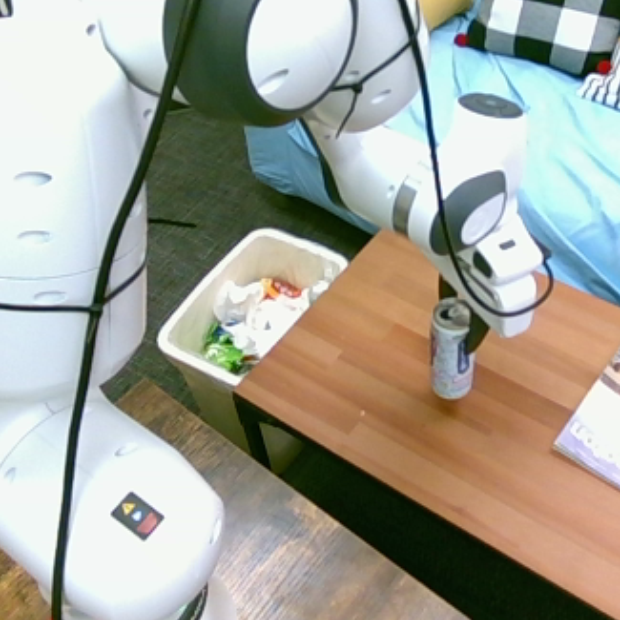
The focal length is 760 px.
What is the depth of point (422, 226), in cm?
72.7
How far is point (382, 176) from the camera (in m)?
0.75
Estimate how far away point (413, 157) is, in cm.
74.4
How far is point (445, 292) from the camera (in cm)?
97.2
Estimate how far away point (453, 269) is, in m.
0.92
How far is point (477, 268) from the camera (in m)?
0.83
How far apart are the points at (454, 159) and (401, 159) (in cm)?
5.3
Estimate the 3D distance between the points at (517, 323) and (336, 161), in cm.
28.0
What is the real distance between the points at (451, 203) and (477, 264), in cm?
13.8
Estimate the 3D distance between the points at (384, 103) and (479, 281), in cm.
38.0
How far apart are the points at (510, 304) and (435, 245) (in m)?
0.14
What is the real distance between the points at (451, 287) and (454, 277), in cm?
3.9
